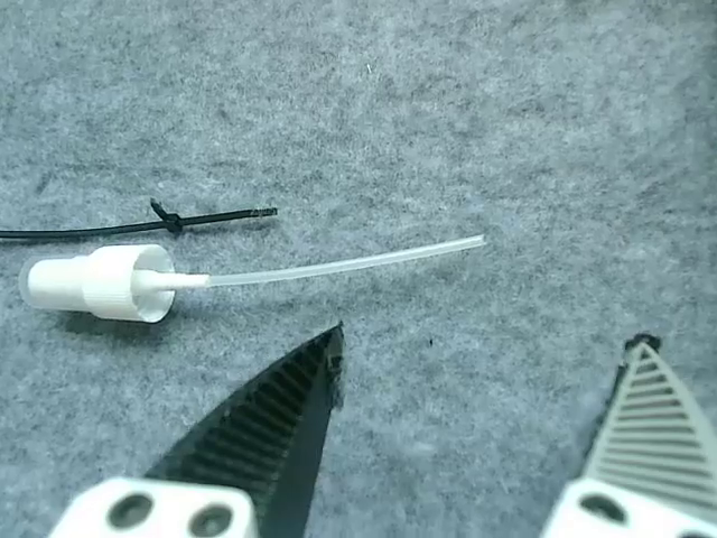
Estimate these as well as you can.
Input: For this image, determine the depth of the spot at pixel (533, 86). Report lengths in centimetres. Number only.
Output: 15.6
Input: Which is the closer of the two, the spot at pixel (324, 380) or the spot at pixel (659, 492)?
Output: spot at pixel (659, 492)
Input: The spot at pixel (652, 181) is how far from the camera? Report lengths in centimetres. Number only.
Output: 14.7
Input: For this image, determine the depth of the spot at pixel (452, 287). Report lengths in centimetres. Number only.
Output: 14.8
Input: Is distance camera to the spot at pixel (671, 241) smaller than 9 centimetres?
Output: No
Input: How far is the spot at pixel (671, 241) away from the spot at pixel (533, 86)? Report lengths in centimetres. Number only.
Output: 6.1
